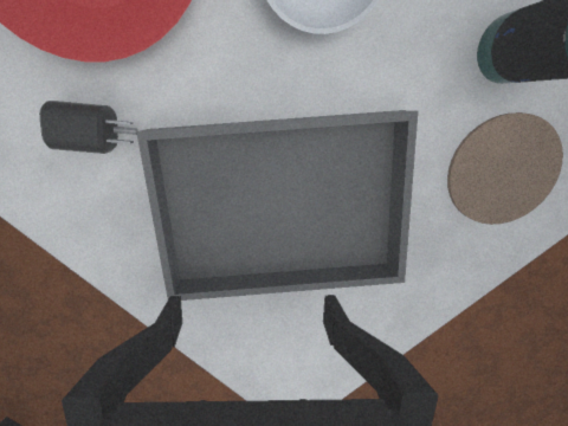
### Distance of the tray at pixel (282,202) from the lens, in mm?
I'd say 263 millimeters.

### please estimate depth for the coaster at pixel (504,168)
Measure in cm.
That's 27.2 centimeters.

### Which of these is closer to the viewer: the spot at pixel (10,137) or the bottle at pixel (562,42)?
That would be the bottle at pixel (562,42).

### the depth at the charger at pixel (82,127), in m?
The depth is 0.204 meters.

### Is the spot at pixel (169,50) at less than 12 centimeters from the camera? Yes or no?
No.

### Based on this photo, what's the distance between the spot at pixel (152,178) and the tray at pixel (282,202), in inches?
3.9 inches

